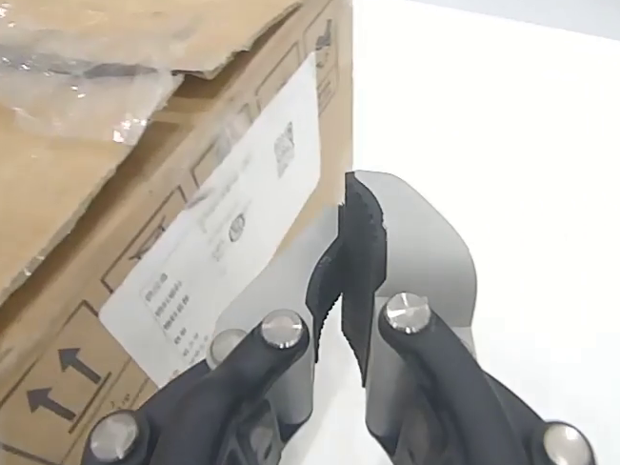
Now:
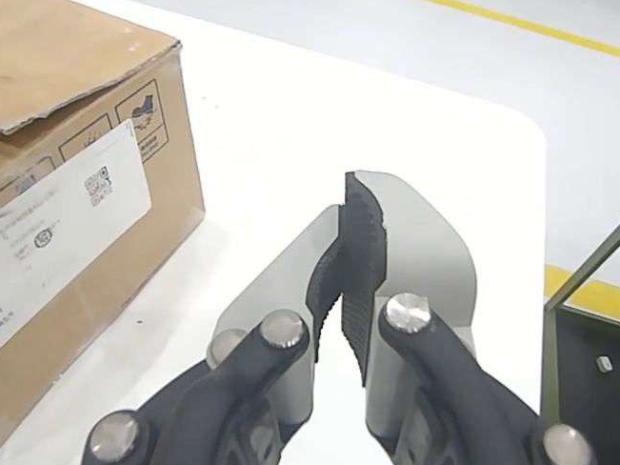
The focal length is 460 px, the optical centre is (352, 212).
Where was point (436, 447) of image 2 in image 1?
on the gripper
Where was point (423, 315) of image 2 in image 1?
moved
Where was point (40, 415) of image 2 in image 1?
out of view
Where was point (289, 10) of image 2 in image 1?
out of view
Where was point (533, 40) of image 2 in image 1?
out of view
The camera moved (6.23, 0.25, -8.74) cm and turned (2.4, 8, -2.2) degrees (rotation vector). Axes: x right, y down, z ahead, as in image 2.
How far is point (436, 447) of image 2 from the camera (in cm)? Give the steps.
In image 1: it moves with the camera, so can't triangulate
Estimated depth ≈ 7.5 cm
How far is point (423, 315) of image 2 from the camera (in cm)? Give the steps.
In image 1: it moved, so can't triangulate
Estimated depth ≈ 8.8 cm
